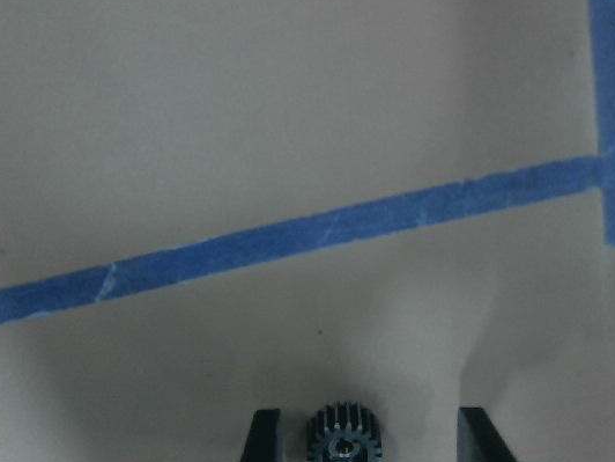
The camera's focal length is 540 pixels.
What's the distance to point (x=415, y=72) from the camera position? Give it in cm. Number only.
13.2
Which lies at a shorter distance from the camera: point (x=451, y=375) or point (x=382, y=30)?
point (x=382, y=30)
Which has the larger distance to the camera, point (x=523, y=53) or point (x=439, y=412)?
point (x=439, y=412)
